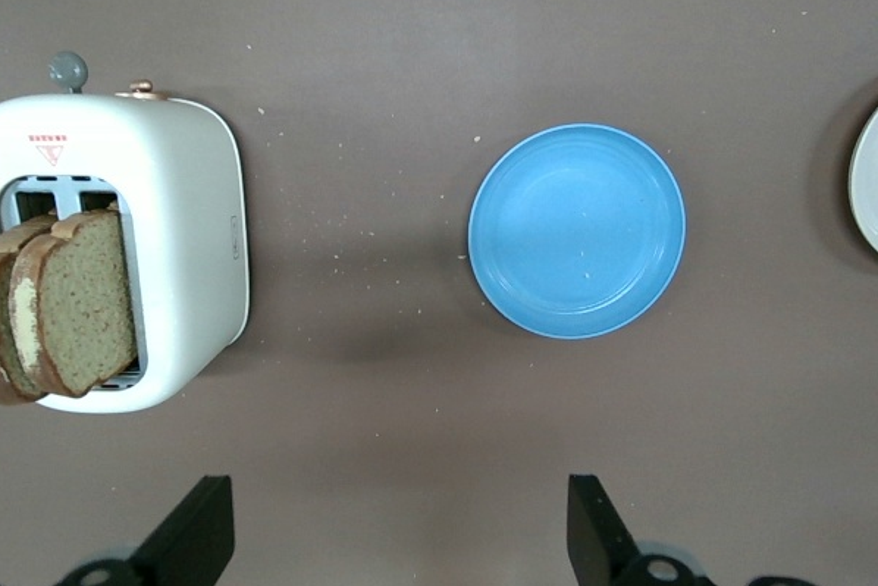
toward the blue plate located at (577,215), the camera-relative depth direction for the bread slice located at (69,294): farther
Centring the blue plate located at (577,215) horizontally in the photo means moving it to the left.
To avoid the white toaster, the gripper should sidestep right.
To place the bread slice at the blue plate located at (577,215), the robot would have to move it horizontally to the right in the image.
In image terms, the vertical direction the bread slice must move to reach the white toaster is up.
